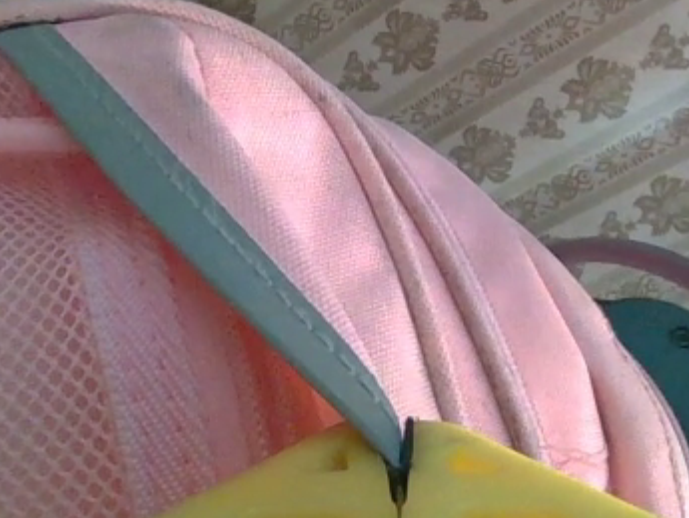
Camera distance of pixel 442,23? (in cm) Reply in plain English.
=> Measured from the camera, pixel 442,23 is 74.8 cm away.
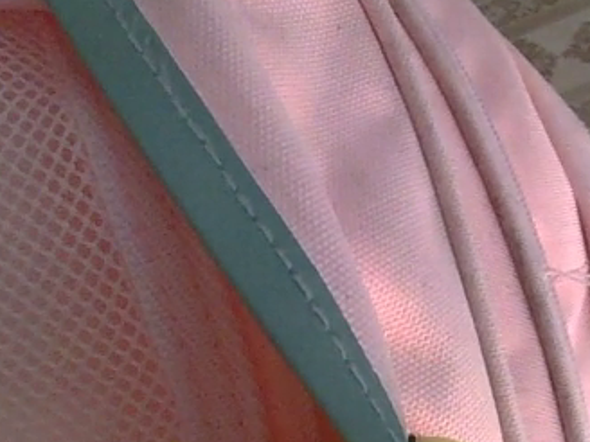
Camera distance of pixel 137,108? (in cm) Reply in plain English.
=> Measured from the camera, pixel 137,108 is 8.3 cm away.
